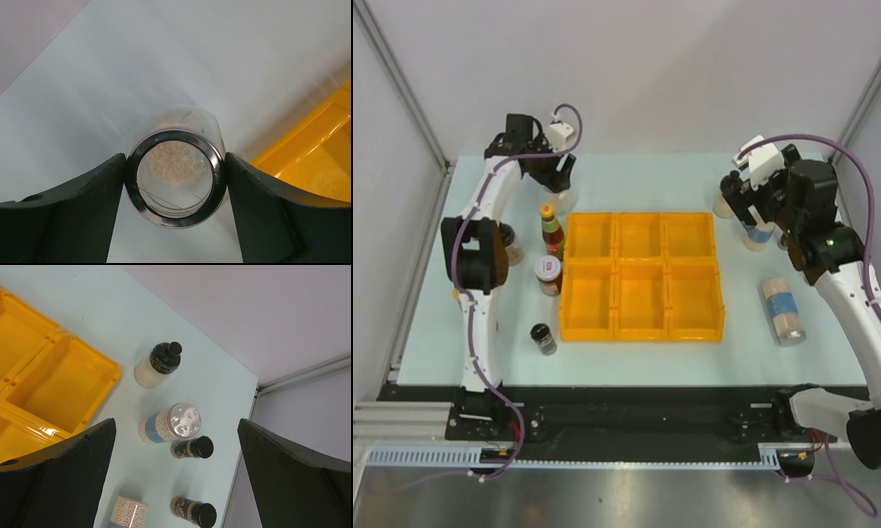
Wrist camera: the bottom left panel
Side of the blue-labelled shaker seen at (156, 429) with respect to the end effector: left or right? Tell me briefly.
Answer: The blue-labelled shaker seen at (156, 429)? left.
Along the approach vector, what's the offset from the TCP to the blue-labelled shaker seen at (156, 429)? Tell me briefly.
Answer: Approx. 4.4 inches.
